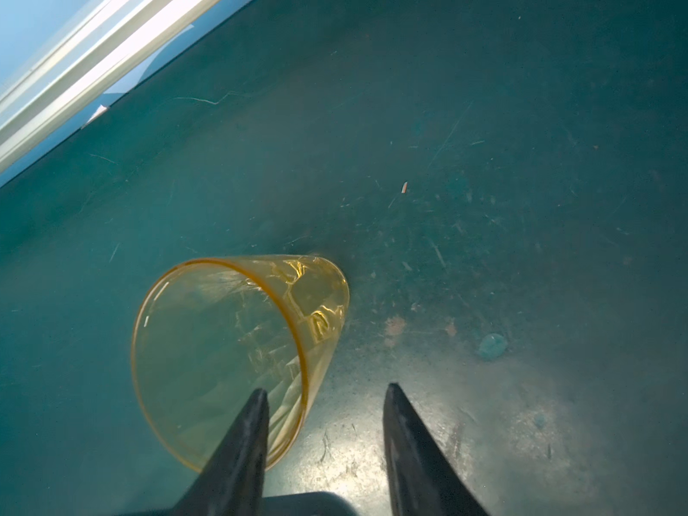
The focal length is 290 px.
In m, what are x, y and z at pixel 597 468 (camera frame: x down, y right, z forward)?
(0.129, 0.166, 0.218)

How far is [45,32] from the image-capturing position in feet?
0.66

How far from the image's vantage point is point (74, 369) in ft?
1.07

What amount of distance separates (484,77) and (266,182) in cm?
18.3

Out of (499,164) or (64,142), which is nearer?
(499,164)

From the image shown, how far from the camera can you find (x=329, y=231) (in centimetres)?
24.3

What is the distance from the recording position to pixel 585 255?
0.678ft

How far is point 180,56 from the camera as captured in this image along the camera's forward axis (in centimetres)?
26.0

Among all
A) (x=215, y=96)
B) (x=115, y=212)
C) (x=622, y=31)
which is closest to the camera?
(x=622, y=31)

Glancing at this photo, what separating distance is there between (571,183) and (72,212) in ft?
1.56

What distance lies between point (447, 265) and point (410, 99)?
0.12 meters

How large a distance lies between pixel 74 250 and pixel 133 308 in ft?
0.34

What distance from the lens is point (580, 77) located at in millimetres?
196

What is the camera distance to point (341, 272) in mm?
243

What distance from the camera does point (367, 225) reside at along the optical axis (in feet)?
0.77

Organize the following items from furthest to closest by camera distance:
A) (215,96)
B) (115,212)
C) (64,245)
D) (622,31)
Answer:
(64,245)
(115,212)
(215,96)
(622,31)

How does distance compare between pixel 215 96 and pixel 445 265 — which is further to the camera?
pixel 215 96

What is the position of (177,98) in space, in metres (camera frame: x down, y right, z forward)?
(-0.148, -0.165, 0.264)

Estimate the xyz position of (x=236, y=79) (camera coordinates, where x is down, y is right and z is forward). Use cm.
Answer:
(-15.4, -9.9, 24.9)

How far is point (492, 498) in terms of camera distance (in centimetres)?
23.5

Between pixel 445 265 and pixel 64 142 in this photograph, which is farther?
pixel 64 142

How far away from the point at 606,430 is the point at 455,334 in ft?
0.34

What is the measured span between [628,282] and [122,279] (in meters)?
0.43
